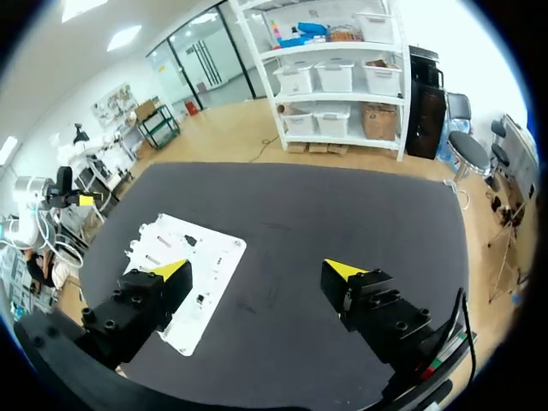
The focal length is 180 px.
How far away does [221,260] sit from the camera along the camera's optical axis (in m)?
0.298

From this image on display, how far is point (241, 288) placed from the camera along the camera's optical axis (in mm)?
285

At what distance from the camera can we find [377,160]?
48.69 inches

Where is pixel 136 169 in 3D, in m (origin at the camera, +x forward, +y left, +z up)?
(2.658, 2.303, 0.564)

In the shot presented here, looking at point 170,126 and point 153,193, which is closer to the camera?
point 153,193

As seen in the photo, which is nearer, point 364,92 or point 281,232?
point 281,232

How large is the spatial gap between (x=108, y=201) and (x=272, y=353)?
2.829m

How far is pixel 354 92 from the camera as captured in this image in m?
0.994

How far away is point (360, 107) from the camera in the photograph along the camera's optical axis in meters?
1.281

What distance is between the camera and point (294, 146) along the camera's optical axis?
62.72 inches

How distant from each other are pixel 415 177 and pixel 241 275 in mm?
431

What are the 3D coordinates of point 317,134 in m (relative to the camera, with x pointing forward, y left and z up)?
(1.416, -0.448, 0.552)

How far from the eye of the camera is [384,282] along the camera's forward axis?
2.49 inches

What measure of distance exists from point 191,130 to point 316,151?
2293 millimetres

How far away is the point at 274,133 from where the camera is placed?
1.883 metres

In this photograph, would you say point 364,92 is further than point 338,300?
Yes

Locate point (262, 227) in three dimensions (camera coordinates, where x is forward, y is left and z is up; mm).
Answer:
(355, 3, -53)

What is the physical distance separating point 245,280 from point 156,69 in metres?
4.439

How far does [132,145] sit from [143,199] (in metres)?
3.255

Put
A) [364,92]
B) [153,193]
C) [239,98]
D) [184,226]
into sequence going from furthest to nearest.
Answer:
[239,98], [364,92], [153,193], [184,226]

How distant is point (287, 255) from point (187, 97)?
4.011m

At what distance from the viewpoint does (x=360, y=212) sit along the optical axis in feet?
1.014

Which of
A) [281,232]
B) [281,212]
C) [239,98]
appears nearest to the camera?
[281,232]
